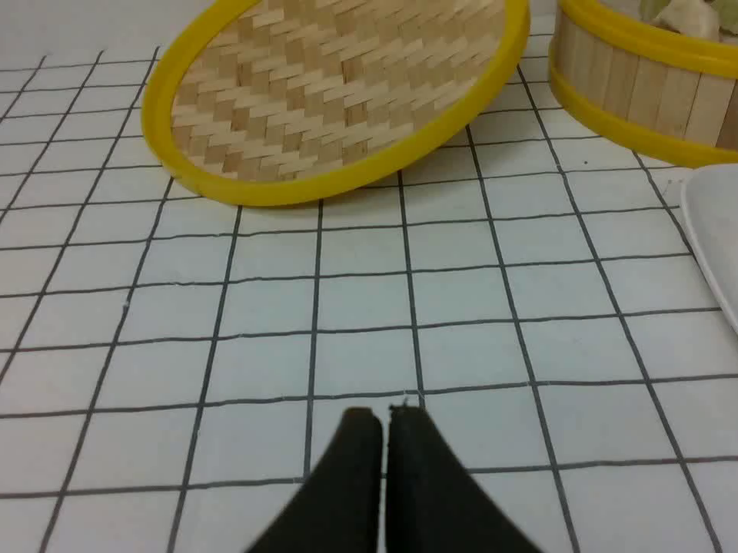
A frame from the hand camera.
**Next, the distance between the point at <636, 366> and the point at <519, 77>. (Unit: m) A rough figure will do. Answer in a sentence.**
The point at <636, 366> and the point at <519, 77> sit about 0.28 m from each other.

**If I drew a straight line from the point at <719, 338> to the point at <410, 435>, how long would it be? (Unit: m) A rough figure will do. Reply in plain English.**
Straight-line distance, the point at <719, 338> to the point at <410, 435>: 0.26 m.

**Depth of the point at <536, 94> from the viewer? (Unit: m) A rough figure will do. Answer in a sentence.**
The range from the camera to the point at <536, 94> is 0.49 m.

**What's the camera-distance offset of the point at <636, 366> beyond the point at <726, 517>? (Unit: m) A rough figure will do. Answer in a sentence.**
In this image, the point at <636, 366> is behind the point at <726, 517> by roughly 0.05 m.

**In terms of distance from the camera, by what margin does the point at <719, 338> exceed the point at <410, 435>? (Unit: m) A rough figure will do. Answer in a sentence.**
How much farther the point at <719, 338> is than the point at <410, 435> from the camera: 0.21 m.

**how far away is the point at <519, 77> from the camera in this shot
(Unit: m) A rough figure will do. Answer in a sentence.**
The point at <519, 77> has a depth from the camera of 0.51 m.

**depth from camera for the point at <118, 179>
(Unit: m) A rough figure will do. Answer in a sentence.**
As far as I can tell, the point at <118, 179> is 0.44 m from the camera.

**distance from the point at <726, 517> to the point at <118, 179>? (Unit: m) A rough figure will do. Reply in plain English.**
Straight-line distance, the point at <726, 517> to the point at <118, 179>: 0.37 m.

